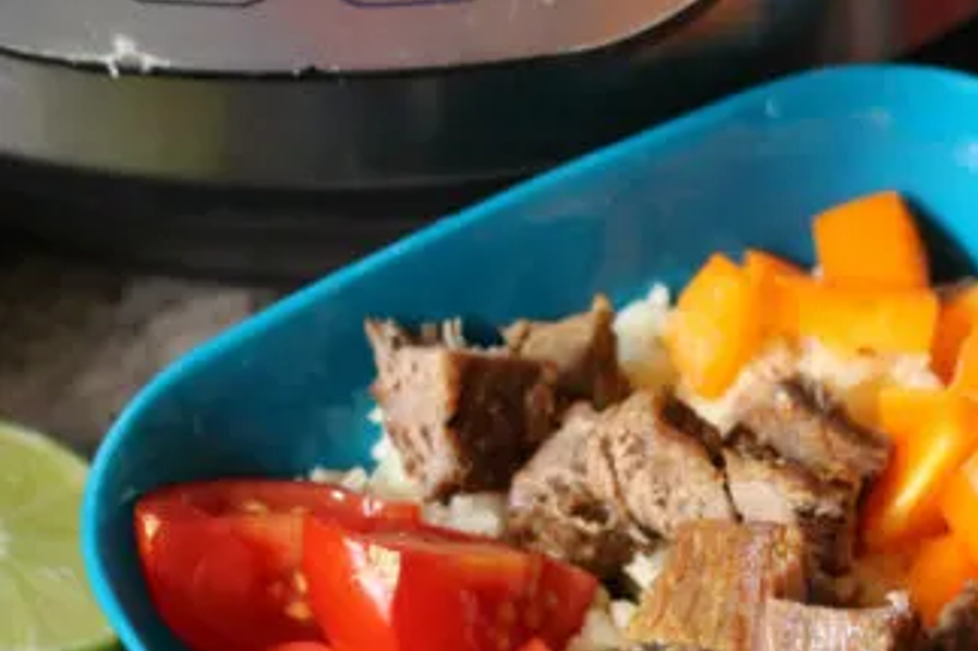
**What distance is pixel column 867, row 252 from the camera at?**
About 53.9 centimeters

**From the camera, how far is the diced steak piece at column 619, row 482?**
About 49.9 centimeters

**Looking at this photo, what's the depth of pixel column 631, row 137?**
About 53.5 centimeters

